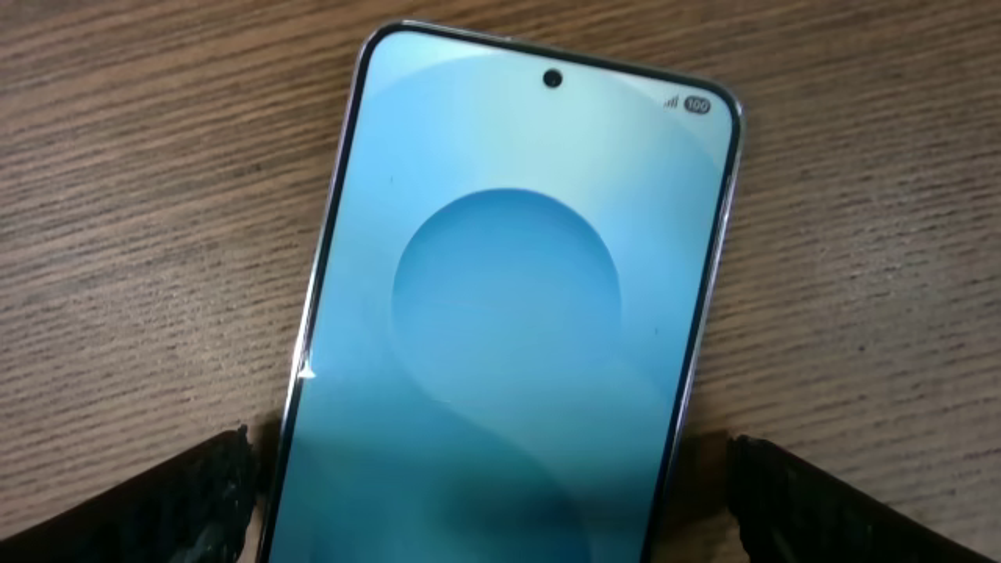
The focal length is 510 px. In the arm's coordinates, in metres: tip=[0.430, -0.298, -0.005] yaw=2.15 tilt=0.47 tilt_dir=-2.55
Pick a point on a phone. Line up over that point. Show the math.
Phone: pixel (537, 169)
Where the gripper would land: (496, 463)
Error right in the picture ≈ 0.007 m
Error up in the picture ≈ 0.054 m
Picture right, in the arm's axes = (cos(yaw), sin(yaw)) = (cos(2.15), sin(2.15)) = (-0.547, 0.837)
Picture up, in the arm's axes = (-sin(yaw), cos(yaw)) = (-0.837, -0.547)
Move = error right * picture right + error up * picture up = 0.007 * (-0.547, 0.837) + 0.054 * (-0.837, -0.547) = (-0.049, -0.024) m
Goal = tip + move = (0.430, -0.298) + (-0.049, -0.024) = (0.381, -0.322) m
Length of the move = sqrt((-0.049)^2 + (-0.024)^2) = 0.055 m
Lined up before moving (within 0.02 m)? 0.055 >= 0.02, so no
